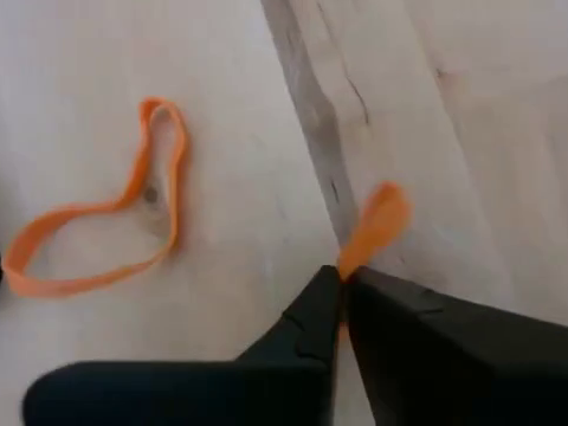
Judge whether the spot at (44, 82) lies more than 27 cm away from the camera. Answer yes or no.
=> No
is the spot at (331, 294) behind the spot at (179, 53) depth-wise
Answer yes or no.
=> No
Distance of the spot at (550, 298) from the lens?
=> 10.2 cm
is the spot at (60, 195) further away than 20 cm from cam
Answer yes or no.
=> No
